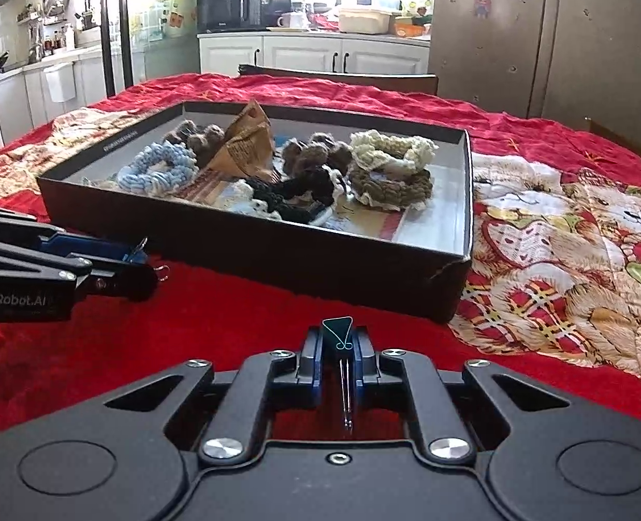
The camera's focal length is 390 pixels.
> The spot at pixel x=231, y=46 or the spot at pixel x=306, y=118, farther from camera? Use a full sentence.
Between the spot at pixel x=231, y=46 and the spot at pixel x=306, y=118, the greater distance from the camera belongs to the spot at pixel x=231, y=46.
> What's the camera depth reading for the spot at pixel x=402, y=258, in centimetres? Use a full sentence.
The spot at pixel x=402, y=258 has a depth from the camera of 17.5 centimeters.
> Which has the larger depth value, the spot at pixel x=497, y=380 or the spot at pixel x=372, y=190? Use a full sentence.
Of the pair the spot at pixel x=497, y=380 and the spot at pixel x=372, y=190, the one farther out is the spot at pixel x=372, y=190.
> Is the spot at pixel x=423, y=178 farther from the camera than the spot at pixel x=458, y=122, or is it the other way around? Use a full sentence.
Measured from the camera, the farther of the spot at pixel x=423, y=178 and the spot at pixel x=458, y=122 is the spot at pixel x=458, y=122.
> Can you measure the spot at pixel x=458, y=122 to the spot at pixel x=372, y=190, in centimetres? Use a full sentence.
The distance of the spot at pixel x=458, y=122 from the spot at pixel x=372, y=190 is about 30.2 centimeters.
